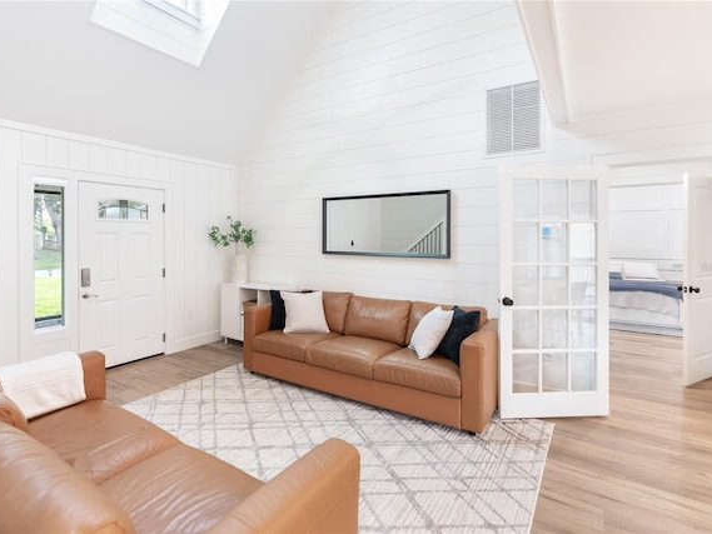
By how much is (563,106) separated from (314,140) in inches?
106

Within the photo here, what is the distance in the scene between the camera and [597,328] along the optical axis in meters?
3.14

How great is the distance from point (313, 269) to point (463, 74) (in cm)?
261

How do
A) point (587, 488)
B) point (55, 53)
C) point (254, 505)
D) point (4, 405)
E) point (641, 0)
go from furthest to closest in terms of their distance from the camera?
1. point (55, 53)
2. point (587, 488)
3. point (641, 0)
4. point (4, 405)
5. point (254, 505)

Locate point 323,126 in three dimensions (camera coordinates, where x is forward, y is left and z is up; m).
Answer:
(4.71, 0.38, 1.64)

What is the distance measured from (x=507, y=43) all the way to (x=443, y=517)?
3.69m

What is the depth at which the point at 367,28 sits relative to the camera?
14.3 feet

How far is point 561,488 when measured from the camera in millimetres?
2266

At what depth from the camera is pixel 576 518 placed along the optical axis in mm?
2029

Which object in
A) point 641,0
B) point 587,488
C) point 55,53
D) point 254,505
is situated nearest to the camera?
point 254,505

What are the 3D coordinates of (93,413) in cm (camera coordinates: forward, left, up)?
(207, 137, -76)

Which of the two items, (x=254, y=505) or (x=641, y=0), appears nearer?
(x=254, y=505)

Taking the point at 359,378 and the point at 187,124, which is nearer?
the point at 359,378

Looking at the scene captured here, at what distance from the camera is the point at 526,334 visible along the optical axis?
3174 millimetres

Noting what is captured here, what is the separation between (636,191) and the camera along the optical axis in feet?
25.0

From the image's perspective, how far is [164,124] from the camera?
171 inches

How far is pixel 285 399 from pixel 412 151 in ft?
8.76

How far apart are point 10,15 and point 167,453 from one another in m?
3.33

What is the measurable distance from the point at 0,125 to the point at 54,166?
19.1 inches

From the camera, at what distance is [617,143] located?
327 centimetres

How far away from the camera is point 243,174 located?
546 cm

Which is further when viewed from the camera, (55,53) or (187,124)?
(187,124)

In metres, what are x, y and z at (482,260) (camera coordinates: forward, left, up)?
(3.75, -1.16, 0.06)
